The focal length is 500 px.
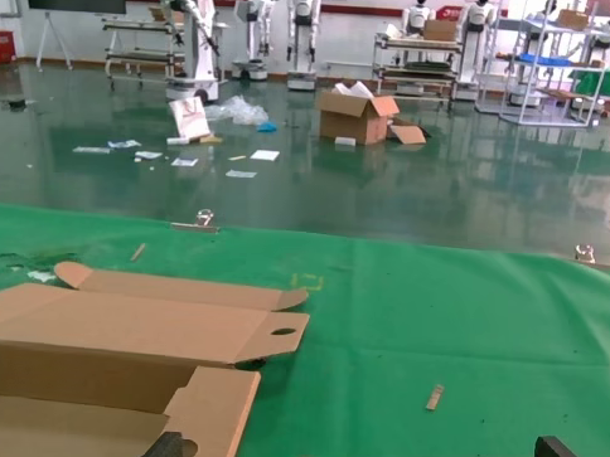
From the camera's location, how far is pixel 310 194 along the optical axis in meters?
3.036

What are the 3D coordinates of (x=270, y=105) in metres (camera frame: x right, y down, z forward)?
(-0.344, -1.239, 5.003)

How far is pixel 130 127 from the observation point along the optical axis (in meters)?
4.141

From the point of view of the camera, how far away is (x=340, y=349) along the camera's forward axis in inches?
20.02

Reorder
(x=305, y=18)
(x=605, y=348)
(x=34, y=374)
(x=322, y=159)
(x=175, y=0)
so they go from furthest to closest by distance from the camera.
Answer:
(x=305, y=18), (x=175, y=0), (x=322, y=159), (x=605, y=348), (x=34, y=374)

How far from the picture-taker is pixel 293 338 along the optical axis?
470 mm

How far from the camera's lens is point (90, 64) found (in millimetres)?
6031

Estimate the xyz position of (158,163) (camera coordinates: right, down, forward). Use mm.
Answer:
(-997, -446, 3421)

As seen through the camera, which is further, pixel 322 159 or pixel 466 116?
pixel 466 116

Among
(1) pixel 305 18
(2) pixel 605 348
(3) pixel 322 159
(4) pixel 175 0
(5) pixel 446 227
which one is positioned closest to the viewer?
(2) pixel 605 348

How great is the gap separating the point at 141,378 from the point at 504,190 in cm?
317.1

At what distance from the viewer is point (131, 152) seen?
3.581 m

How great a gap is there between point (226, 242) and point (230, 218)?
76.79 inches

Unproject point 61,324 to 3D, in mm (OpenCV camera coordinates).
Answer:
(-226, 89, 465)

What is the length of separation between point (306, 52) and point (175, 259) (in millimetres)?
5289

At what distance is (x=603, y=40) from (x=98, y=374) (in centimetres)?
539.7

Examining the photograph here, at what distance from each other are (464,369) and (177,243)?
1.427 feet

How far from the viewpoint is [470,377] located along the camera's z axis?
1.557 ft

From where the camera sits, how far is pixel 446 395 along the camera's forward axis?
0.450 metres

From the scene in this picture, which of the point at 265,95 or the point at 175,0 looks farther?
the point at 265,95

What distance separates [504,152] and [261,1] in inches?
125.25

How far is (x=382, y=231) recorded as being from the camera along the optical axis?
2.604 meters

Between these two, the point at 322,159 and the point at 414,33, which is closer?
the point at 322,159
